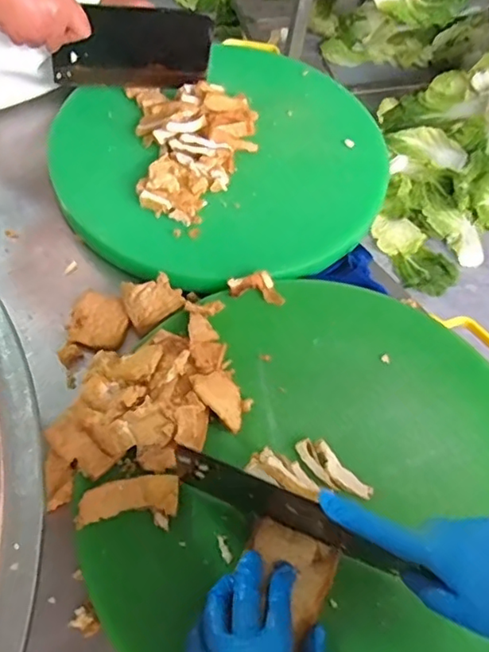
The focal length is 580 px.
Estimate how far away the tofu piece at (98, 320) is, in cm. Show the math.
Edges: (68, 322), (129, 322)
Actual span ≈ 6.3 cm
Span in pixels = 129 - 68 = 61 px
Distance from the camera = focal length · actual span / span in pixels = 580 · 6.3 / 61 = 59.9 cm
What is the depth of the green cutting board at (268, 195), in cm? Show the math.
Edges: (46, 163), (388, 163)
Actual span ≈ 41.3 cm
Span in pixels = 388 - 46 = 342 px
Distance from the camera = focal length · actual span / span in pixels = 580 · 41.3 / 342 = 70.0 cm
